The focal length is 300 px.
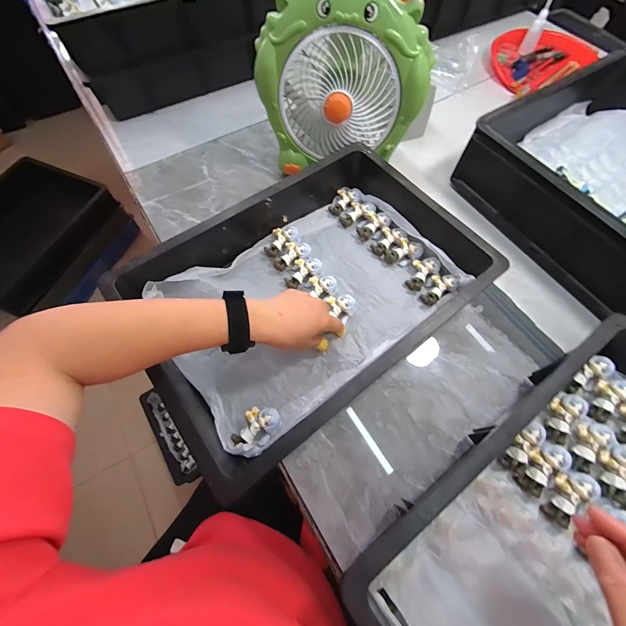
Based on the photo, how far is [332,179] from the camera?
1.697ft

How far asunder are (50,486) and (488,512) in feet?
1.33

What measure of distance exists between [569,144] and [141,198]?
83.6 centimetres

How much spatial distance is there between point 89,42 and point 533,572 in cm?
102.2

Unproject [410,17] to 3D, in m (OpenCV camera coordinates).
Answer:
(0.122, -0.370, 0.374)

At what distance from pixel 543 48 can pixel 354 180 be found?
692mm

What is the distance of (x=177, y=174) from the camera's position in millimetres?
591

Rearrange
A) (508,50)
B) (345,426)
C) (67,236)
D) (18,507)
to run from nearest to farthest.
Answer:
(18,507) → (345,426) → (508,50) → (67,236)

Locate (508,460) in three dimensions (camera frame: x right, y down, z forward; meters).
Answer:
(0.228, 0.172, 0.349)

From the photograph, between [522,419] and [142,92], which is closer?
[522,419]

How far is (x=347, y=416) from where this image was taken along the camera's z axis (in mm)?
398

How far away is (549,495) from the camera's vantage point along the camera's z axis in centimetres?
33.8

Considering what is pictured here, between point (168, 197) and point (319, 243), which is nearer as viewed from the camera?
point (319, 243)

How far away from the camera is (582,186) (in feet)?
1.66

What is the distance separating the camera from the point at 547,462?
335mm

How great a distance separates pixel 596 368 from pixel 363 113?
47.9 centimetres

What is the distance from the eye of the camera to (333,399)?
321 mm

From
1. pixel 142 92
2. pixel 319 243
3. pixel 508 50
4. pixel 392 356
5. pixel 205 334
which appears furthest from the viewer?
pixel 508 50

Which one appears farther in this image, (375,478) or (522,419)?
(375,478)

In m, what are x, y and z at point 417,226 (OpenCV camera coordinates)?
(0.169, -0.140, 0.485)

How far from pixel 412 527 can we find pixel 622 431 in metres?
0.30

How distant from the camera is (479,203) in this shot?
542 millimetres

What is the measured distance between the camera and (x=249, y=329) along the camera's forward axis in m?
0.30
